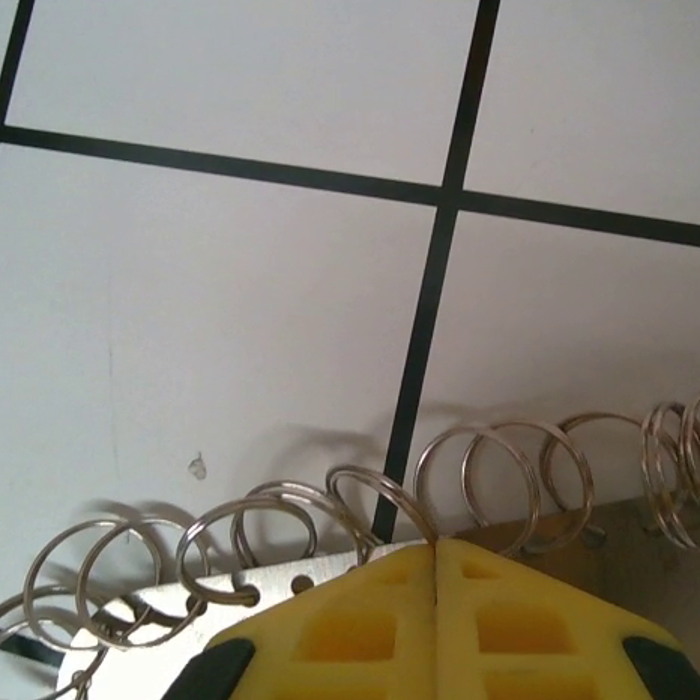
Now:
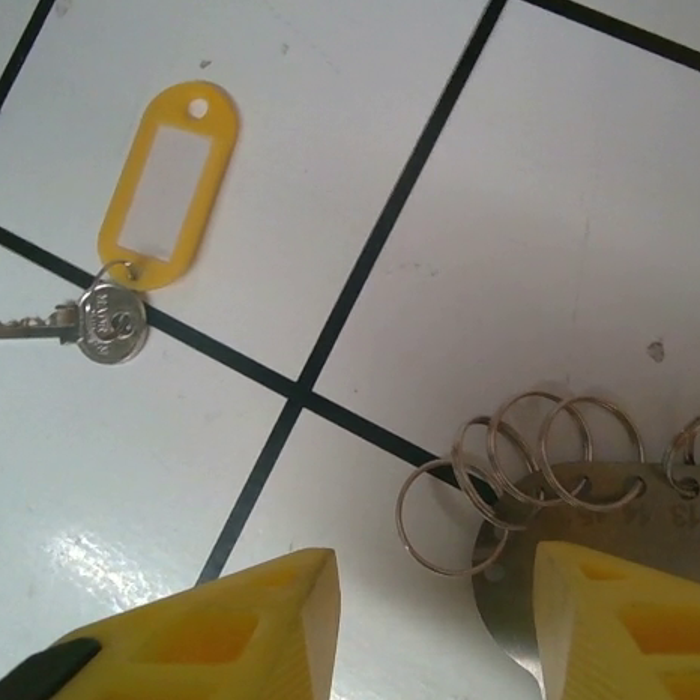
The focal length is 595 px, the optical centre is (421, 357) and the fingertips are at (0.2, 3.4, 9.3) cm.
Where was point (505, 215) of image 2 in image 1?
[33, 364]
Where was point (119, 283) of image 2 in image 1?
out of view
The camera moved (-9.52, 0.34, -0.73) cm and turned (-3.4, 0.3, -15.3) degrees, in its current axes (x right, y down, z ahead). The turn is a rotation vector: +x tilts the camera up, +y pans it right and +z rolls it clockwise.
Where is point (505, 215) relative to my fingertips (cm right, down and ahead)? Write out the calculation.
Match in image 1: (33, 364)
Lens distortion: small
With the camera's turn undone = (33, 364) rotated by (3.4, -0.3, 15.3) degrees = (43, 225)
Disparity in x = 43 − 505 = -462 px
Pixels from centre = 43 − 421 = -378 px
Depth = (focal length × move right − pixels from centre × move ahead) / disparity = (595 × (-9.52) − (-378) × (-0.73)) / (-462) = (-5664.4 − 275.94) / (-462) = -5940.34 / (-462) = 12.9 cm
Right of the camera = (x − centre x) × depth / focal length = (505 − 421) × 12.9 / 595 = 1.8 cm
Down from the camera = (y − centre y) × depth / focal length = (215 − 357) × 12.9 / 595 = -3.1 cm
From the fingertips = (right, down, depth) − fingertips = (1.8, -3.1, 12.9) − (0.2, 3.4, 9.3) = (1.6, -6.5, 3.6) cm
Is that point where the fingertips would close? no
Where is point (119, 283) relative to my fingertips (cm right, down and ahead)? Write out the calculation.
Match in image 1: out of view, so can't triangulate
Depth ≈ 13.4 cm
Right of the camera = (x − centre x) × depth / focal length = (119 − 421) × 13.4 / 595 = -6.8 cm
Down from the camera = (y − centre y) × depth / focal length = (283 − 357) × 13.4 / 595 = -1.7 cm
From the fingertips = (right, down, depth) − fingertips = (-6.8, -1.7, 13.4) − (0.2, 3.4, 9.3) = (-7.0, -5.1, 4.1) cm
Is that point where the fingertips would close? no
